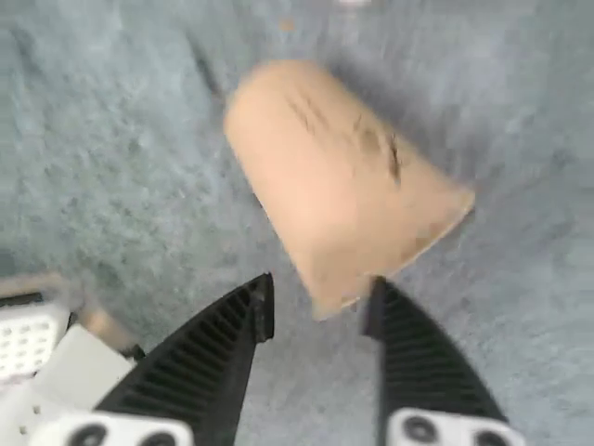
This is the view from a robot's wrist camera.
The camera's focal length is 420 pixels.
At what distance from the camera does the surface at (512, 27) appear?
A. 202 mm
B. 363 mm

A. 202 mm

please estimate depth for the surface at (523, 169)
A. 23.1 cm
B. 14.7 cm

A. 23.1 cm

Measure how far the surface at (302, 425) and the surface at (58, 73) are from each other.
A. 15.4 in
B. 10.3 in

B. 10.3 in

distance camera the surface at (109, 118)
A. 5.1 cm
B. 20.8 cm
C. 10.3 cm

B. 20.8 cm

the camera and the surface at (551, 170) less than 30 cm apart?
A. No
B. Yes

B. Yes

